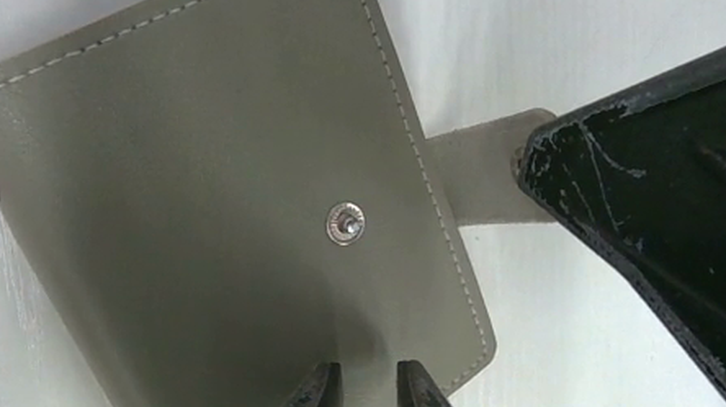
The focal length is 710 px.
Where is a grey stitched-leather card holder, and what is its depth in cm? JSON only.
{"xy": [174, 138], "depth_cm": 12.3}
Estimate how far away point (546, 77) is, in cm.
18.0
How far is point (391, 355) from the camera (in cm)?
15.7
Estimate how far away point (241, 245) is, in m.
0.134
